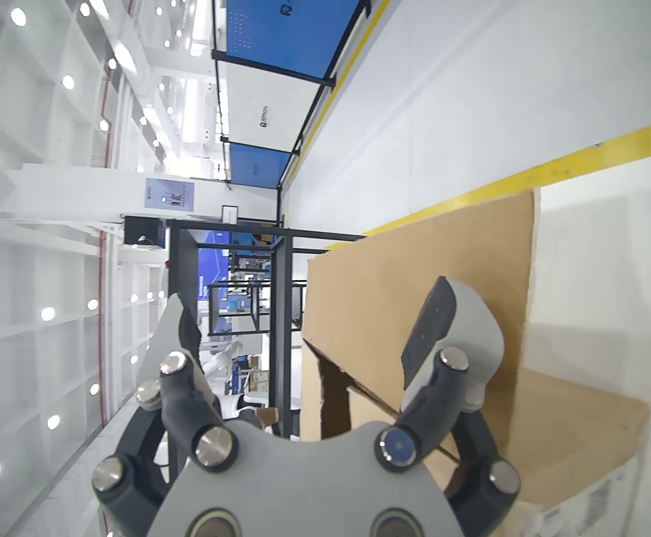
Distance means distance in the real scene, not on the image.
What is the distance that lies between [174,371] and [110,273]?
5638 mm

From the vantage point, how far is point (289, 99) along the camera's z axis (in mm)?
2418

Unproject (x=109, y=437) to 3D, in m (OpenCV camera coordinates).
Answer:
(-3.582, 2.838, 4.022)

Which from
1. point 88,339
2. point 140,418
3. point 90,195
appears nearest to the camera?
point 140,418

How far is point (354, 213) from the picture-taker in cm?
186.9

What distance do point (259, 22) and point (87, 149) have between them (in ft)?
12.18

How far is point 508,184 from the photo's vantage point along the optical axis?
0.83 m

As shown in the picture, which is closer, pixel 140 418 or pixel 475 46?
pixel 140 418

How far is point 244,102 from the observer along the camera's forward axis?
2409 mm

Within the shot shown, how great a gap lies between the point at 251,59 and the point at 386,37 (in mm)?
1167

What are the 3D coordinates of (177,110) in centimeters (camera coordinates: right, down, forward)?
(-287.8, -330.4, 478.8)

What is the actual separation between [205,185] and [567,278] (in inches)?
150.14

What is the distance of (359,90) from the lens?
1890mm

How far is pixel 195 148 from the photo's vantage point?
187.19 inches

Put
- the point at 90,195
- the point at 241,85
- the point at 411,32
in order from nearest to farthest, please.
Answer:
the point at 411,32, the point at 241,85, the point at 90,195

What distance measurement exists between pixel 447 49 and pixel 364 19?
1.18 meters

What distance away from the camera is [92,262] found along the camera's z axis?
4.22m

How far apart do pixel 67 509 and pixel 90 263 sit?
3.63m

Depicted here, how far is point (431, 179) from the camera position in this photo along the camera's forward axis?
1179mm

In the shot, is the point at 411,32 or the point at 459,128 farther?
the point at 411,32

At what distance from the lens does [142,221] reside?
10.866ft

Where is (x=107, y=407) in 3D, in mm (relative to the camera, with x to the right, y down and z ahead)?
(-3821, 2462, 4301)

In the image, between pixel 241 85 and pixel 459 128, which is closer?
pixel 459 128
